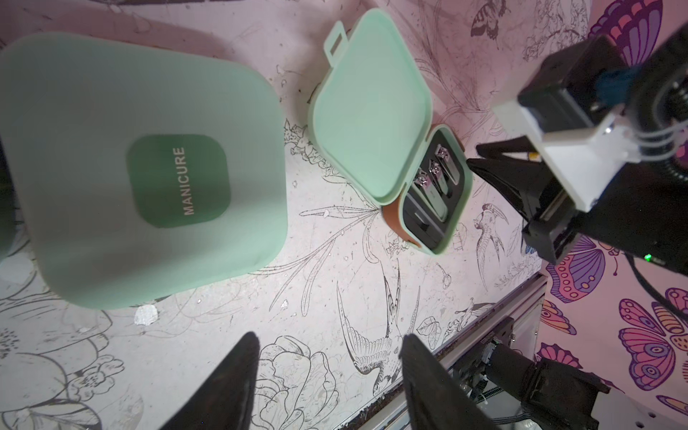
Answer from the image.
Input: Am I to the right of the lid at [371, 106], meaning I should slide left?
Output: no
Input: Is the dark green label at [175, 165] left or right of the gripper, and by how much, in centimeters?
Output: Best guess: 7.4cm left.
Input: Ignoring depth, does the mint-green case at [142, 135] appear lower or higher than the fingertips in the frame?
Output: The mint-green case at [142, 135] is higher in the frame.
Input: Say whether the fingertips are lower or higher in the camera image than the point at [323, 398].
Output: The fingertips are higher in the camera image.
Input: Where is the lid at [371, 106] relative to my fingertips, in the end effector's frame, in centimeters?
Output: Move 3.0cm right, 7.2cm up and 13.8cm forward.
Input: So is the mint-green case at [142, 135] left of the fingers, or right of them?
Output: Left, that's it.
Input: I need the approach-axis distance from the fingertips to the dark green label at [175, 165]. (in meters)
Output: Roughly 0.048m.
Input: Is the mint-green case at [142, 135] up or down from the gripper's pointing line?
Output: Shift up.
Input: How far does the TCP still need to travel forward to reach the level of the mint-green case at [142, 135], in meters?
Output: 0.045m more.
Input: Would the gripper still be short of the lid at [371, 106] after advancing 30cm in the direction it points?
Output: no
